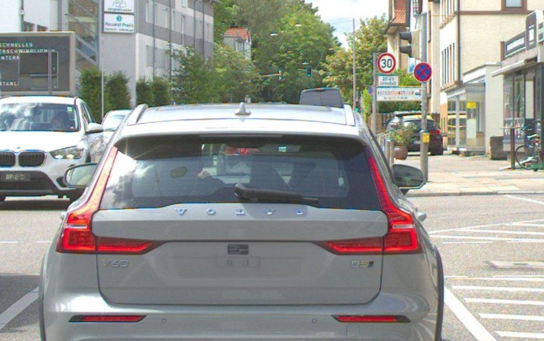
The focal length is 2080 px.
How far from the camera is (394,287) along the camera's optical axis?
872 cm

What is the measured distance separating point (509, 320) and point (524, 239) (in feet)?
27.0

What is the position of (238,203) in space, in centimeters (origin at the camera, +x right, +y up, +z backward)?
(-18, -17, -1092)

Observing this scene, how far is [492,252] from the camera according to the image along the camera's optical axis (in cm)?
2047

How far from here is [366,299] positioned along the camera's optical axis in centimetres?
868

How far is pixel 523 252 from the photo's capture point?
20607 mm

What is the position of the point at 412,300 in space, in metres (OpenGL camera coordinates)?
(0.59, -0.54, -8.78)

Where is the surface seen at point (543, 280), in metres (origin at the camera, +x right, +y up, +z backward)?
(2.29, -0.91, -17.47)

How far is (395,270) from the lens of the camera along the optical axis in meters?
8.71

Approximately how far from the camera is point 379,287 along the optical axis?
8701 millimetres

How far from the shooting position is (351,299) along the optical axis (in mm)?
8677

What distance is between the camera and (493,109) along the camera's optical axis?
75835mm

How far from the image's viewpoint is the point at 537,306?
15197mm
